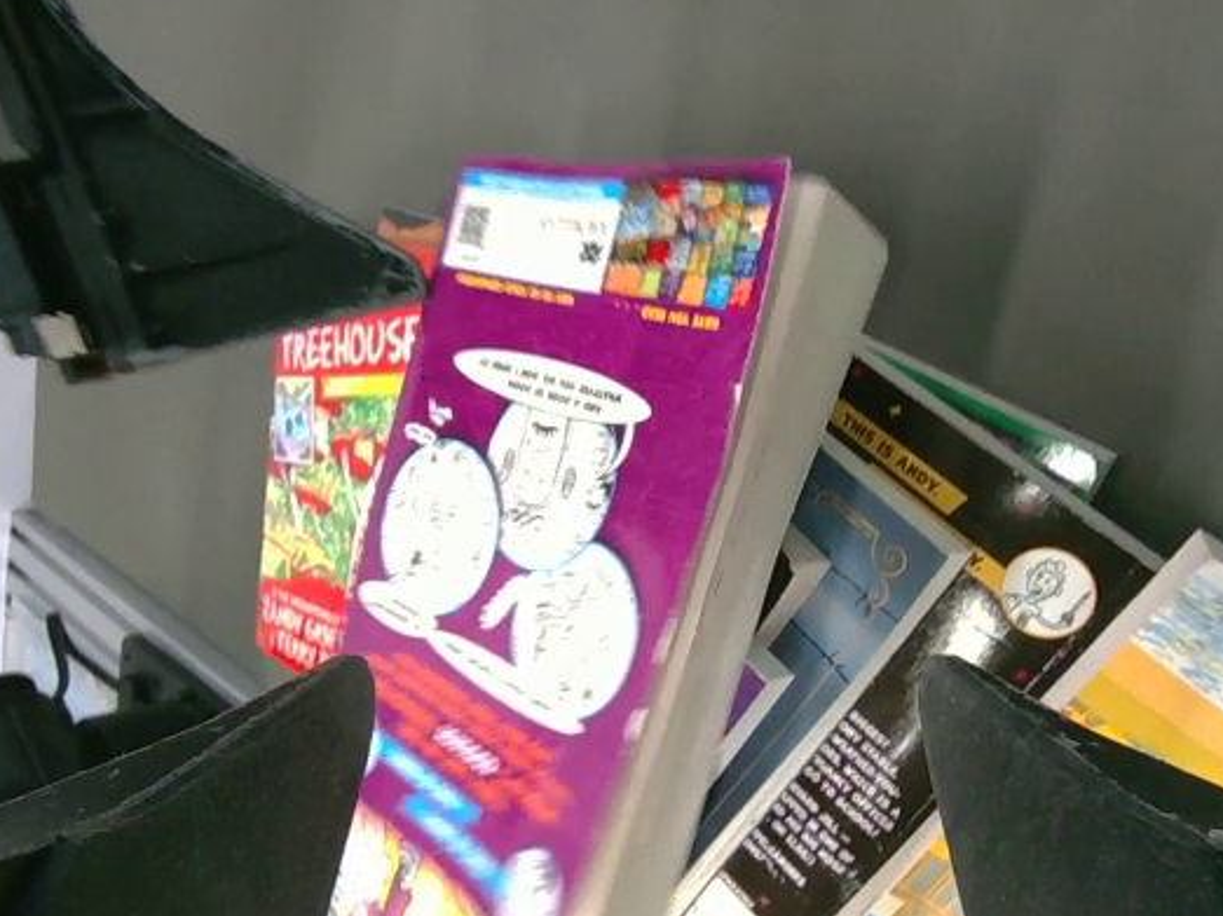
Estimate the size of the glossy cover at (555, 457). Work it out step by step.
True span ≈ 20.2 cm
Edges: (439, 890), (633, 168)
Apparent span = √((633 - 439)² + (890 - 168)²) = 748 px
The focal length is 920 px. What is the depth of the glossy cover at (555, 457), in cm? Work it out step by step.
Depth = focal length · true span / apparent span = 920 · 20.2 / 748 = 24.8 cm
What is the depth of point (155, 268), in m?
0.237
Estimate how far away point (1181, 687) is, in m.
0.204
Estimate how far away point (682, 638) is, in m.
0.216
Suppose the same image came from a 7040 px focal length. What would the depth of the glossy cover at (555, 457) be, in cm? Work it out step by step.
Depth = focal length · true span / apparent span = 7040 · 20.2 / 748 = 190.1 cm
